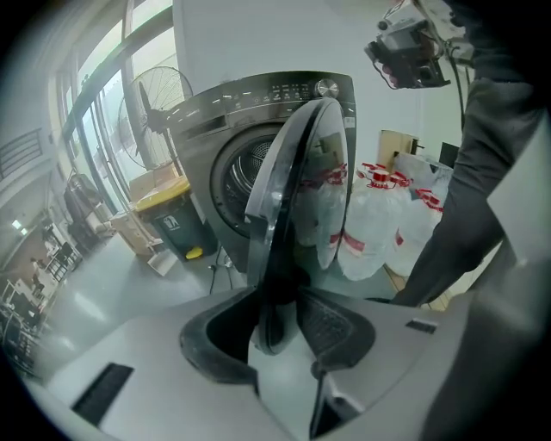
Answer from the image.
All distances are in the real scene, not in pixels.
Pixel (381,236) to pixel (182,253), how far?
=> 121.7 centimetres
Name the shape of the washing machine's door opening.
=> Round
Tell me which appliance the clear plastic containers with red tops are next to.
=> The washing machine
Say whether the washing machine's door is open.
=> Yes, the washing machine's door is open.
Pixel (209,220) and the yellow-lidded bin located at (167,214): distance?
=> 33.6 centimetres
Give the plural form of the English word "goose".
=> The plural of "goose" is "geese".
